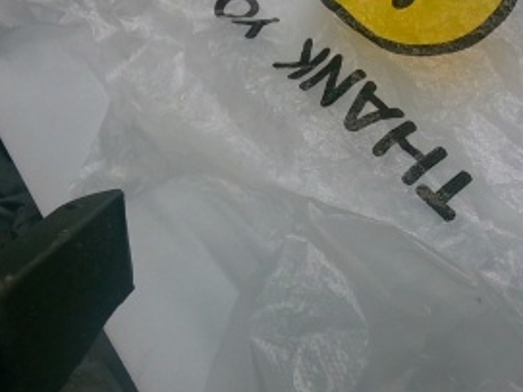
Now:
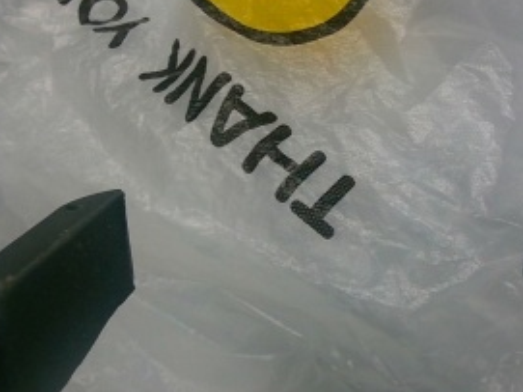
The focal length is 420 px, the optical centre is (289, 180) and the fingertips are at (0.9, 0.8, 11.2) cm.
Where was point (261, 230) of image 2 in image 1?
[384, 206]
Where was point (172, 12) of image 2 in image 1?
[305, 16]
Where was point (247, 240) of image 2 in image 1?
[371, 213]
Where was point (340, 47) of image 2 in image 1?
[465, 62]
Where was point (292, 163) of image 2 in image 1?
[419, 153]
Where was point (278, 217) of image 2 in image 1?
[403, 197]
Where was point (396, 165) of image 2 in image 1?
[511, 168]
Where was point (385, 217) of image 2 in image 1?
[499, 210]
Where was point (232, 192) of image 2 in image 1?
[360, 170]
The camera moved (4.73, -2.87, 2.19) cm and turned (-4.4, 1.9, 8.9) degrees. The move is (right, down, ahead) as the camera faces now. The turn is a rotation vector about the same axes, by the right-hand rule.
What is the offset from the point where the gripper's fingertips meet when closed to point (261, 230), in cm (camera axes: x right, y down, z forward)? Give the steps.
In image 1: (384, 206)
Lens distortion: small
With the camera's turn undone = (384, 206) rotated by (4.4, -1.9, -8.9) degrees = (370, 160)
Disparity in x = 370 - 261 = 109 px
Pixels from centre = 370 - 289 = 81 px
Depth = (focal length * move right - pixels from centre * move ahead) / disparity = (420 * 4.73 - 81 * 2.19) / 109 = (1986.6 - 177.39) / 109 = 1809.21 / 109 = 16.6 cm
Right of the camera = (x - centre x) * depth / focal length = (261 - 289) * 16.6 / 420 = -1.1 cm
Down from the camera = (y - centre y) * depth / focal length = (230 - 180) * 16.6 / 420 = 2.0 cm
From the fingertips = (right, down, depth) - fingertips = (-1.1, 2.0, 16.6) - (0.9, 0.8, 11.2) = (-2.0, 1.2, 5.4) cm
Between the fingers? no
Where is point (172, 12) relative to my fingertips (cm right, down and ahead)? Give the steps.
In image 1: (305, 16)
Lens distortion: small
With the camera's turn undone = (305, 16) rotated by (4.4, -1.9, -8.9) degrees = (262, -22)
Disparity in x = 262 - 172 = 90 px
Pixels from centre = 262 - 289 = -27 px
Depth = (focal length * move right - pixels from centre * move ahead) / disparity = (420 * 4.73 - (-27) * 2.19) / 90 = (1986.6 - (-59.13)) / 90 = 2045.73 / 90 = 22.7 cm
Right of the camera = (x - centre x) * depth / focal length = (172 - 289) * 22.7 / 420 = -6.3 cm
Down from the camera = (y - centre y) * depth / focal length = (12 - 180) * 22.7 / 420 = -9.1 cm
From the fingertips = (right, down, depth) - fingertips = (-6.3, -9.1, 22.7) - (0.9, 0.8, 11.2) = (-7.2, -9.9, 11.5) cm
Between the fingers? no
